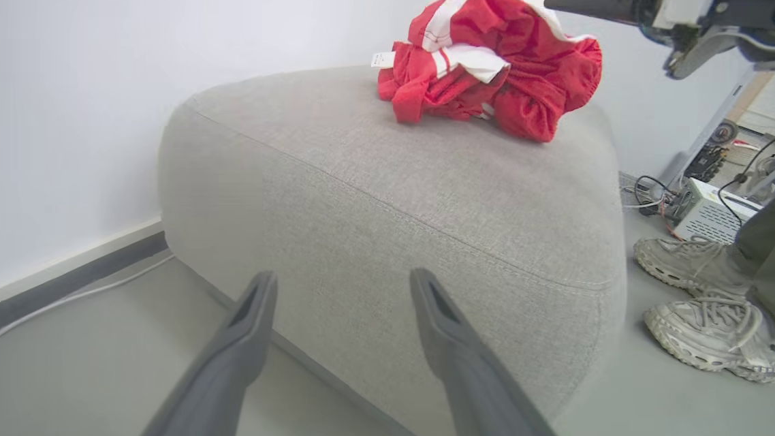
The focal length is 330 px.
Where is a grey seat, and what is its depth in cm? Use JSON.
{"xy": [425, 199], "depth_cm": 28.2}
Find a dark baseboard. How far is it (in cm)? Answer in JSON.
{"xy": [37, 295], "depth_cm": 48.5}
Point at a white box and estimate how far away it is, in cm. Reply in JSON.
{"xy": [703, 210], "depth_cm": 91.8}
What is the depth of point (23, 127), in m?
0.385
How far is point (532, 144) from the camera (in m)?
0.383
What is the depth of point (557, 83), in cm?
35.8
